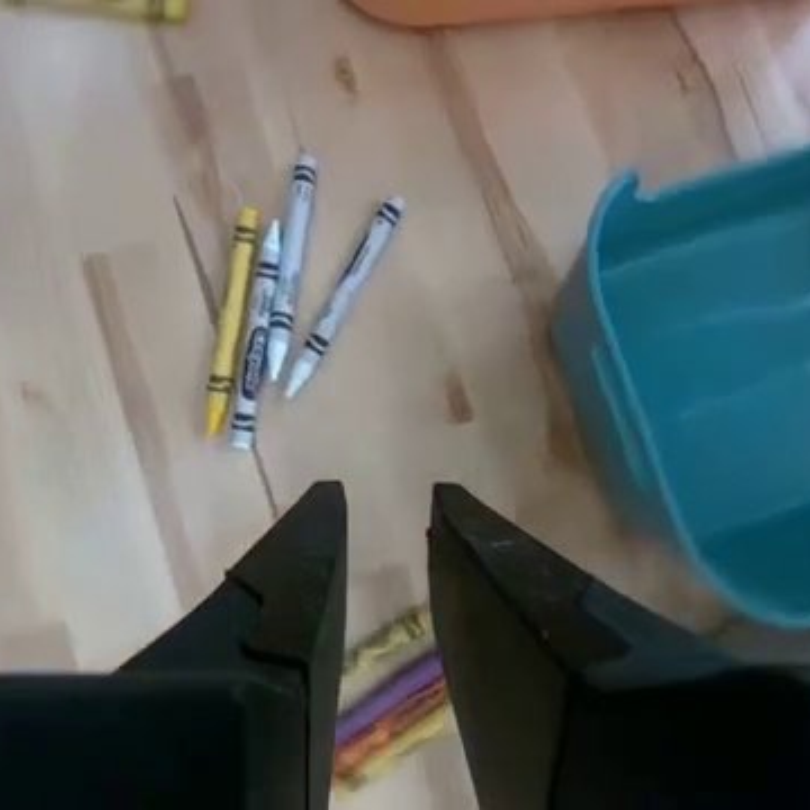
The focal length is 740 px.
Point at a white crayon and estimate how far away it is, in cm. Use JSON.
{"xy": [388, 217], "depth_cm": 29.6}
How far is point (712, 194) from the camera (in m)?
0.26
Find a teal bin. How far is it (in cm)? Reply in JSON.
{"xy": [797, 451], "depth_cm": 28.8}
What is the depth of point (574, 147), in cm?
30.5
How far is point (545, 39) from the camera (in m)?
0.31
